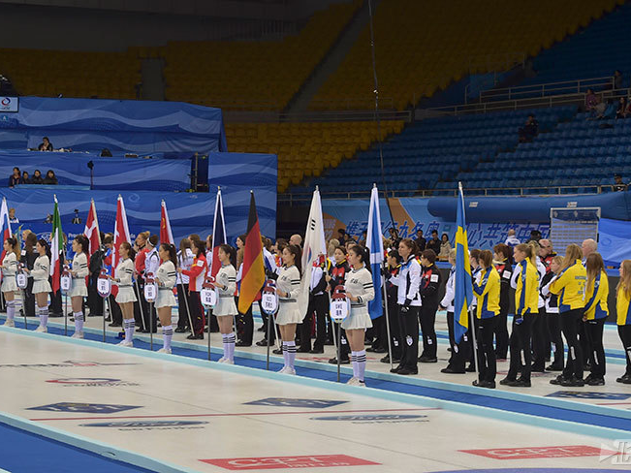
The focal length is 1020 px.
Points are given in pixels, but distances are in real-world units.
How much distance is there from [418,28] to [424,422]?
34956 millimetres

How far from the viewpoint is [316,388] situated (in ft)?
40.6

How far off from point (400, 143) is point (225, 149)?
248 inches

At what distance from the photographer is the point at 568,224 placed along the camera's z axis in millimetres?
26751

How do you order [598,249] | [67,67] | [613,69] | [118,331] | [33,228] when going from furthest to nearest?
[67,67] → [613,69] → [33,228] → [598,249] → [118,331]

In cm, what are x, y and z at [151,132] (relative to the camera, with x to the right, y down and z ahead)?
(-572, -364, 3540)

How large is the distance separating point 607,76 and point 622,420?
1029 inches

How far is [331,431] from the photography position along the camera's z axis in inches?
365

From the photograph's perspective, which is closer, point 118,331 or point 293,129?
point 118,331

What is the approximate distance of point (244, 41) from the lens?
45.8 metres

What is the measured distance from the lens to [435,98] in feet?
128

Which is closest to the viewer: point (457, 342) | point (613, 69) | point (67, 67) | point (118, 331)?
point (457, 342)

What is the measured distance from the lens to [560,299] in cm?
1299

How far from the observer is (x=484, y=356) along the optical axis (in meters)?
12.4

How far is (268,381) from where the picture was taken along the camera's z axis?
12.9 metres

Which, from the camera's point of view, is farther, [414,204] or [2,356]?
[414,204]

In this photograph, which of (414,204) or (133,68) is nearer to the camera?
(414,204)

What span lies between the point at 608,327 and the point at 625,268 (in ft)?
29.4

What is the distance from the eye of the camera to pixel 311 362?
48.5 feet

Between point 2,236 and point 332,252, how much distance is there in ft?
26.7

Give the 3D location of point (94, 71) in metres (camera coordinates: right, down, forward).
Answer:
(-9.08, -6.79, 41.56)

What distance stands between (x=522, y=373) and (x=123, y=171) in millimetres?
21494

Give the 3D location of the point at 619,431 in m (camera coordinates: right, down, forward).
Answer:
(2.74, 1.76, 9.31)
